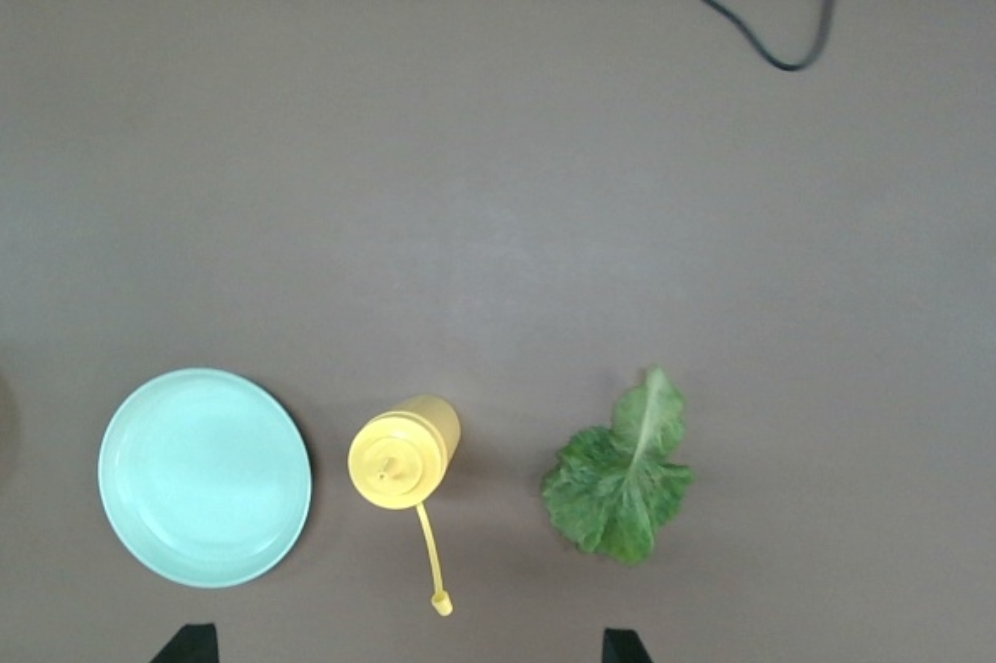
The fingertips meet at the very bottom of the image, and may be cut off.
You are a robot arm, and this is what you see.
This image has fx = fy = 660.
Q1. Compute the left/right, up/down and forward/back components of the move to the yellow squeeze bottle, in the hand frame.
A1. 1.0 inches left, 0.0 inches up and 10.1 inches forward, gripper frame.

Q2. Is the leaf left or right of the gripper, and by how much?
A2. 5.7 inches right to line up with the leaf.

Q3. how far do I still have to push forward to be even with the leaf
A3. Roughly 15.5 inches.

